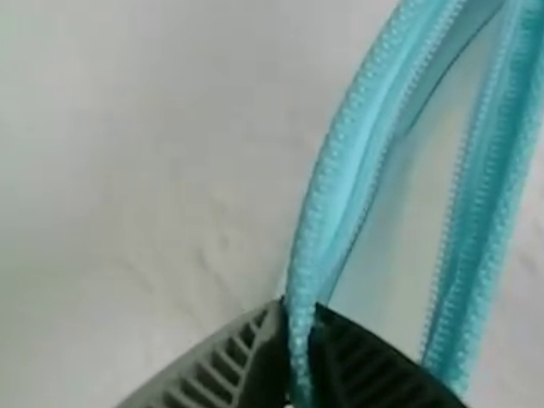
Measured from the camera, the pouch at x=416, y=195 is 31 cm away.
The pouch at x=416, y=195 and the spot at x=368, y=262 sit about 4 cm from each other.
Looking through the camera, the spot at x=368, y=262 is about 31 cm away.
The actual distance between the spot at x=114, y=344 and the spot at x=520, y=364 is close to 19 cm.
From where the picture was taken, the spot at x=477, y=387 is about 29 cm away.
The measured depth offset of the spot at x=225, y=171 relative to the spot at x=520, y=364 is 5 cm.
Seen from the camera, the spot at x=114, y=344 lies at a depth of 33 cm.
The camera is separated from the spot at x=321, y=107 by 34 cm.
